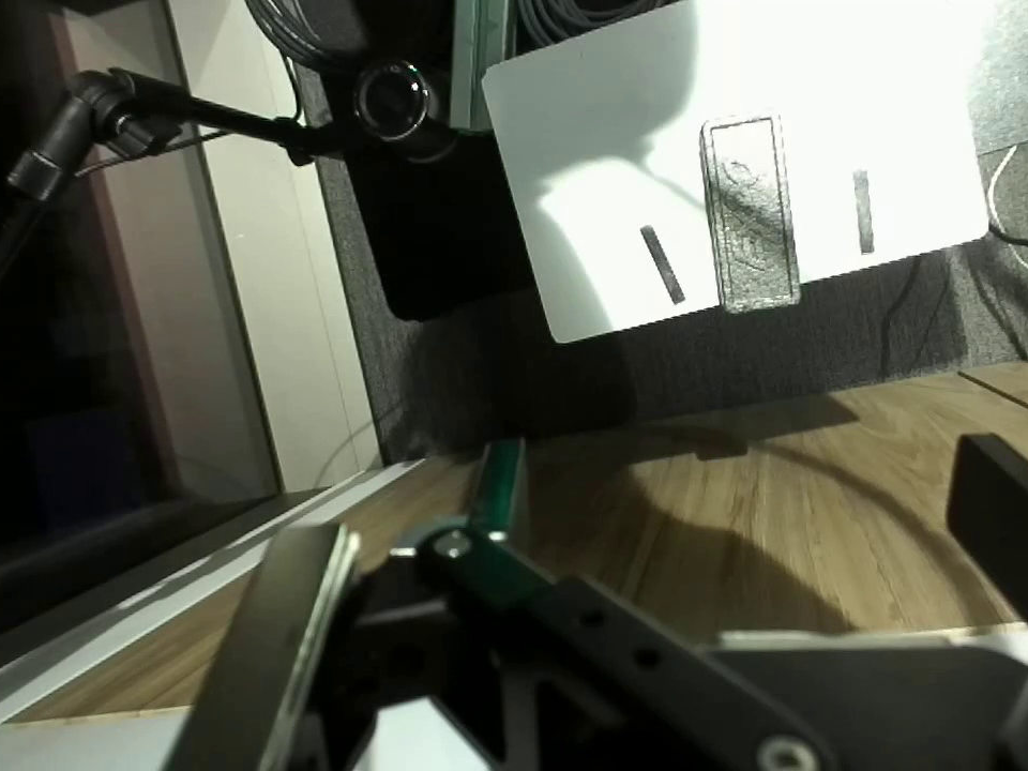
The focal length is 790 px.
**What is the longest measurement of the eraser (mm)?**
I'd put the eraser at 122 mm.

**gripper aperture needed for the eraser (mm)?**
That'd be about 51 mm.

**Say how far the eraser at pixel (751, 214) is from the white table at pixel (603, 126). Measure in mm.**
It's about 125 mm.

